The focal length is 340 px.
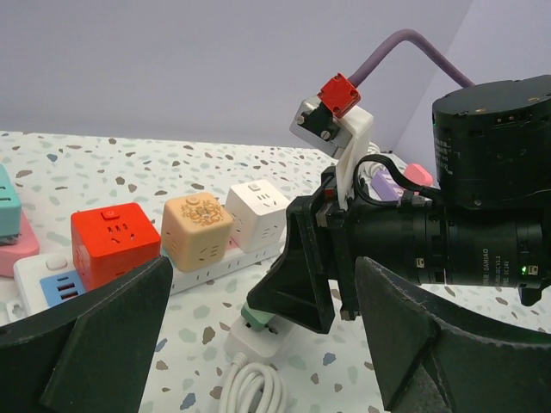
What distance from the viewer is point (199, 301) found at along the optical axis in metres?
0.36

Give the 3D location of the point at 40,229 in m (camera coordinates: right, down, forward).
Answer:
(-0.272, 0.023, 0.374)

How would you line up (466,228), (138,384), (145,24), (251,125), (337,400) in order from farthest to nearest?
(251,125), (145,24), (337,400), (466,228), (138,384)

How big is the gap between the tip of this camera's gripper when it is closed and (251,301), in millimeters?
148

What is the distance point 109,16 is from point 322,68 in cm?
40.5

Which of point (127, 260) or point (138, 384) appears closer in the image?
point (138, 384)

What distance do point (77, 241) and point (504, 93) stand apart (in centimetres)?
31.9

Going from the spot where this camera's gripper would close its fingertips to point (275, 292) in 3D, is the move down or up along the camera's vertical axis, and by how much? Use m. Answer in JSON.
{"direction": "down", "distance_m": 0.042}

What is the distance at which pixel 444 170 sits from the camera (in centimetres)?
18.3

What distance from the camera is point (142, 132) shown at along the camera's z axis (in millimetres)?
626

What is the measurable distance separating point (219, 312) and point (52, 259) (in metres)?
0.17

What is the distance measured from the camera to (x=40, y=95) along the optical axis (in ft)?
1.70

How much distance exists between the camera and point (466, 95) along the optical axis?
0.18m

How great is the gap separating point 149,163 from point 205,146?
130 millimetres

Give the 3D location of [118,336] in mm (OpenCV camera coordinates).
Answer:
(-48, 38, 98)

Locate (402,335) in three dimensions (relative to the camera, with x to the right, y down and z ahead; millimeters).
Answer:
(35, 36, 95)

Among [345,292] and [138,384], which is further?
[345,292]

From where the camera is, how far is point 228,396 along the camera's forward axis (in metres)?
0.28

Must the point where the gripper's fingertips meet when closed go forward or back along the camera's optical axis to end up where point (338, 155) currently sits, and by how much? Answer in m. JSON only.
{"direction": "forward", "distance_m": 0.066}

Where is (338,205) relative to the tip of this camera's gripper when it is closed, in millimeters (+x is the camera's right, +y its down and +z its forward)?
(46, -27, 69)

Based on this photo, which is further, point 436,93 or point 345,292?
point 436,93

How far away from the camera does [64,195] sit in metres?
0.43

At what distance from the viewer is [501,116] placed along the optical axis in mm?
152

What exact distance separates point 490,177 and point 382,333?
107mm

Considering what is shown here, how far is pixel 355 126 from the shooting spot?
0.20m

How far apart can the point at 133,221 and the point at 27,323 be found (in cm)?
23.6

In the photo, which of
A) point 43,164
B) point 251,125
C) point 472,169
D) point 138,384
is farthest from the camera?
point 251,125
